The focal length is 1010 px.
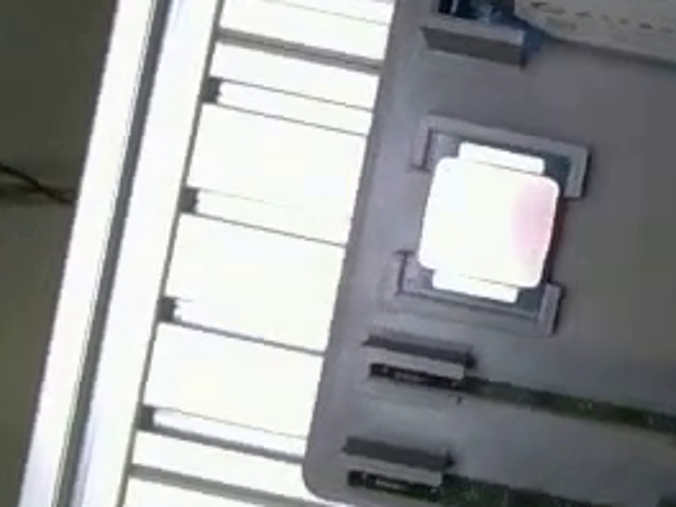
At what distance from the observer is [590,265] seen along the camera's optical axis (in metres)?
0.337

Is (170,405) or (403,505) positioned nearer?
(403,505)

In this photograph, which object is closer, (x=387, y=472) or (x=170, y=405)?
(x=387, y=472)

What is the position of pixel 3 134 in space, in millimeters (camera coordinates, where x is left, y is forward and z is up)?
(398, 1304, 144)

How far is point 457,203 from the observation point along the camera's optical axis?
33.2cm

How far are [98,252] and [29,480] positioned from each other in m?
0.086

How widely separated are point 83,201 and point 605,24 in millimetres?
195

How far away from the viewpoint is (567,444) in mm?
339

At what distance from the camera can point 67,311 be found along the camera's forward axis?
0.380 m

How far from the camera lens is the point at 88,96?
4.198 feet

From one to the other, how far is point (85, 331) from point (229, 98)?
0.098 m

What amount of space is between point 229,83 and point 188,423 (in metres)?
0.124

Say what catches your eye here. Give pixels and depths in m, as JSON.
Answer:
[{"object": "ram", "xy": [574, 408], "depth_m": 0.337}, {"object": "square silver processor chip", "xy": [487, 224], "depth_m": 0.330}]

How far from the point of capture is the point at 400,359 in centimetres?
32.8

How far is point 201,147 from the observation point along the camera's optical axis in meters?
0.372

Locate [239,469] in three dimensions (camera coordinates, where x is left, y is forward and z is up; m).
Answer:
(0.034, 0.373, -0.078)

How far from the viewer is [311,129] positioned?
0.364m
